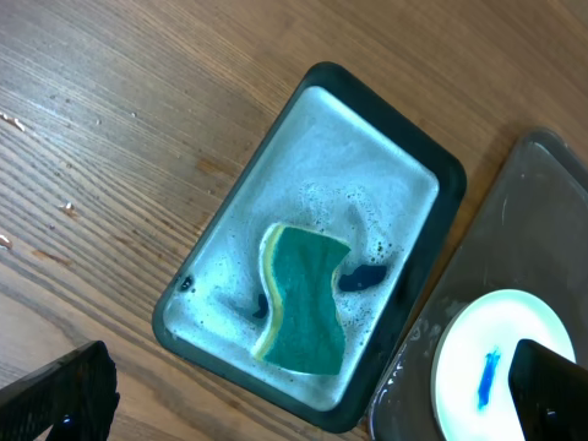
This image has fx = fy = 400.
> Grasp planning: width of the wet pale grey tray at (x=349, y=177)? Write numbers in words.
two hundred two millimetres
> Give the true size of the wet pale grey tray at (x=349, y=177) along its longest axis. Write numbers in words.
two hundred ninety-four millimetres
